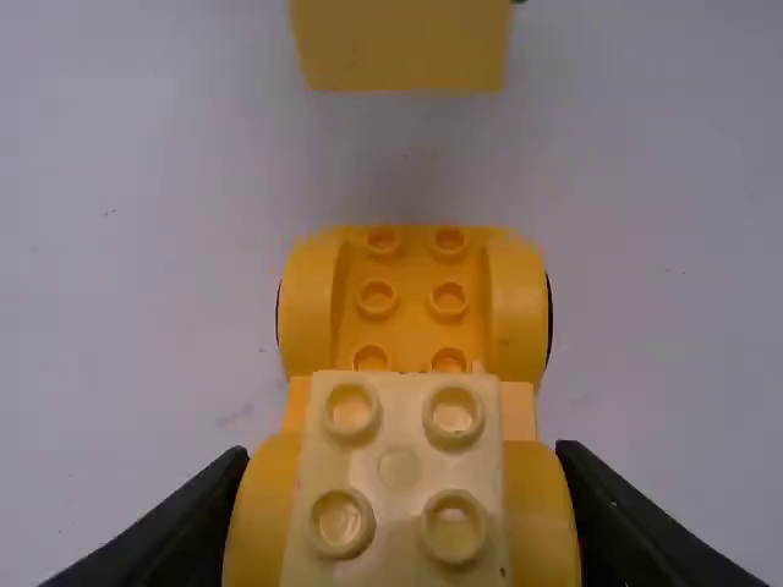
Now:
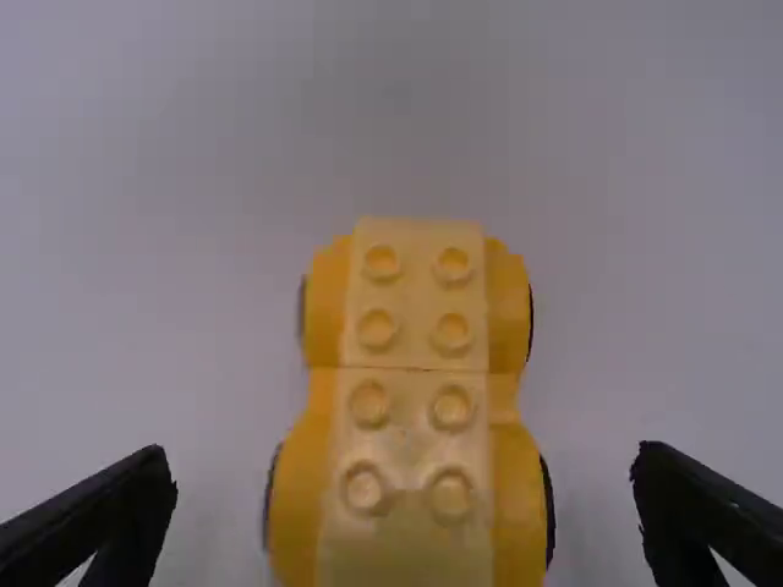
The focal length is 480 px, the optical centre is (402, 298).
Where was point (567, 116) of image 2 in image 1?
[507, 97]
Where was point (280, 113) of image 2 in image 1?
[208, 98]
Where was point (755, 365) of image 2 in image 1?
[699, 355]
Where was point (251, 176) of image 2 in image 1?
[166, 158]
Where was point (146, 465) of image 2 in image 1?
on the gripper
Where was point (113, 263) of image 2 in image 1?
[5, 243]
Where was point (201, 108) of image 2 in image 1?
[129, 94]
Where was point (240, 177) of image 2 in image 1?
[154, 160]
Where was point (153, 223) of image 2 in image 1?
[56, 204]
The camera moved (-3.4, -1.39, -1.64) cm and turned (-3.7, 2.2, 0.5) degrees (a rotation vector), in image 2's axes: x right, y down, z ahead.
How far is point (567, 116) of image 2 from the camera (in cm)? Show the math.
Match in image 1: (507, 97)
Lens distortion: small
With the camera's turn undone = (507, 97) rotated by (3.7, -2.2, -0.5) degrees = (489, 60)
Parallax in x = 489 - 567 = -78 px
Pixels from centre = 489 - 402 = 87 px
Depth = (focal length · move right - pixels from centre · move ahead) / parallax = (480 · (-3.4) - 87 · (-1.64)) / (-78) = (-1632 - (-142.68)) / (-78) = -1489.32 / (-78) = 19.1 cm
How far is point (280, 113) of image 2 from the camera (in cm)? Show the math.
Match in image 1: (208, 98)
Lens distortion: small
With the camera's turn undone = (208, 98) rotated by (3.7, -2.2, -0.5) degrees = (178, 59)
Parallax in x = 178 - 280 = -102 px
Pixels from centre = 178 - 402 = -224 px
Depth = (focal length · move right - pixels from centre · move ahead) / parallax = (480 · (-3.4) - (-224) · (-1.64)) / (-102) = (-1632 - 367.36) / (-102) = -1999.36 / (-102) = 19.6 cm
